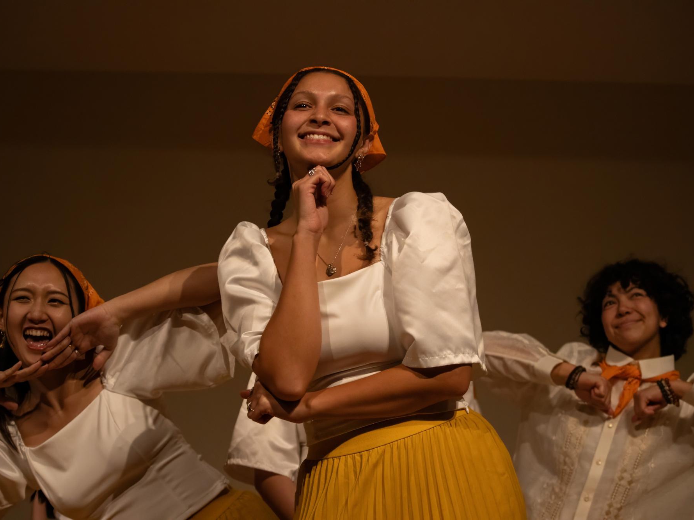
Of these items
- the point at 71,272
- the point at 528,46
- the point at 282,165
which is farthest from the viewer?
the point at 528,46

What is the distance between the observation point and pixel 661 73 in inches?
157

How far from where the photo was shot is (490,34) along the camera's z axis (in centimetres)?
380

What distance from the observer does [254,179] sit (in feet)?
13.6

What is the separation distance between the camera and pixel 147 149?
4124 millimetres

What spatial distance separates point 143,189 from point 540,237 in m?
2.02

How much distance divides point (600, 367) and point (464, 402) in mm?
1377

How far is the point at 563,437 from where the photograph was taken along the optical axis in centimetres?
283

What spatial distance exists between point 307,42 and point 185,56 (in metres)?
0.62

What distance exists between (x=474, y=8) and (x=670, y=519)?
7.50ft

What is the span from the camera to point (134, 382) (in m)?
2.40

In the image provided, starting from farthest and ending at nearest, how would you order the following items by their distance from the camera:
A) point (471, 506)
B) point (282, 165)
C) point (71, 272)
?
1. point (71, 272)
2. point (282, 165)
3. point (471, 506)

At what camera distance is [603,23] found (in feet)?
12.3

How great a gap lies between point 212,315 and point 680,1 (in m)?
2.64

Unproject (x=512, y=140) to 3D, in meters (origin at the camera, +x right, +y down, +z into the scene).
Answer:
(0.83, -0.60, 4.11)

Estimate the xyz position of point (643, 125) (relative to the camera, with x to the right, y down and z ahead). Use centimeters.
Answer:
(149, -68, 412)

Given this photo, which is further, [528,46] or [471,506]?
[528,46]

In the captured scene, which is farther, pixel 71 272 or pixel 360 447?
pixel 71 272

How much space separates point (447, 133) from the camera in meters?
4.11

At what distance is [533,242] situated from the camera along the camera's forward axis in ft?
13.4

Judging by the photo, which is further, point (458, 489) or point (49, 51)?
point (49, 51)

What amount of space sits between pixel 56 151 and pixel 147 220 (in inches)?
23.0

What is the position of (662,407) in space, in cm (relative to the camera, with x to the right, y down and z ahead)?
(104, 49, 270)
